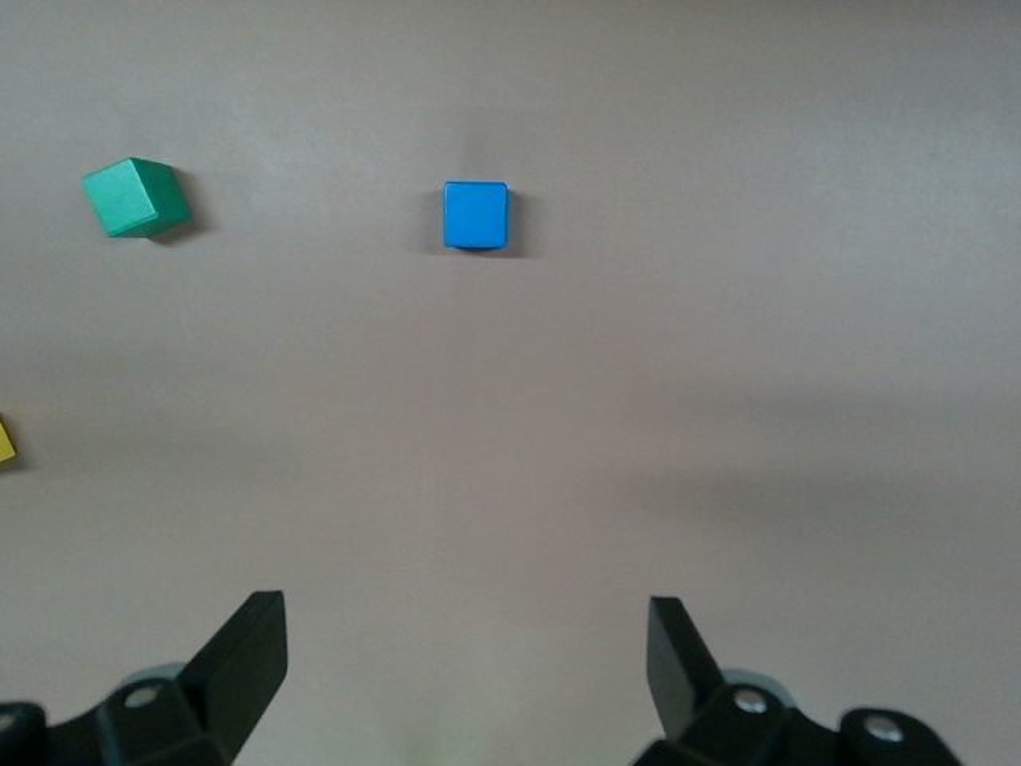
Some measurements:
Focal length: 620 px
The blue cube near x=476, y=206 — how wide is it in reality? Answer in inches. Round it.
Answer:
2
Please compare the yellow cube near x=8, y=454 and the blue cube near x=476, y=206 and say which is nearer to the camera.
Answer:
blue cube
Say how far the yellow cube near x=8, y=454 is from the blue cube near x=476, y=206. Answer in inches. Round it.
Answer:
20
